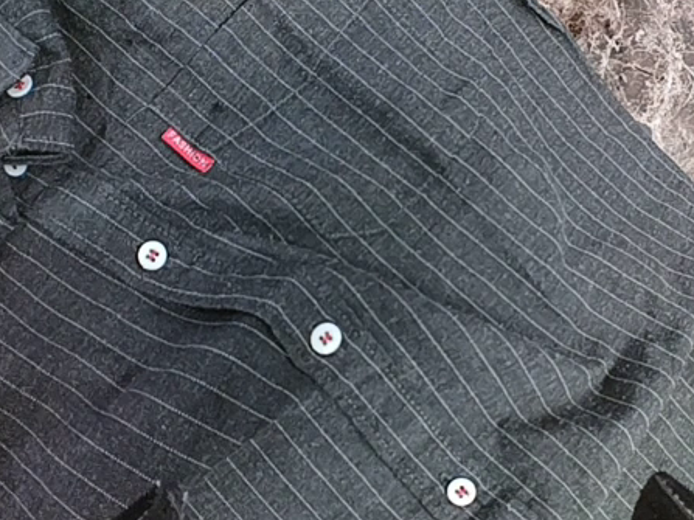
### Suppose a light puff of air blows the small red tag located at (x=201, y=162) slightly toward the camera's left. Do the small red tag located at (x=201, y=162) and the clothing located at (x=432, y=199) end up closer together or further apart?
further apart

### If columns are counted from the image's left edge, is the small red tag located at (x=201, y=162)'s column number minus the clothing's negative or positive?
negative

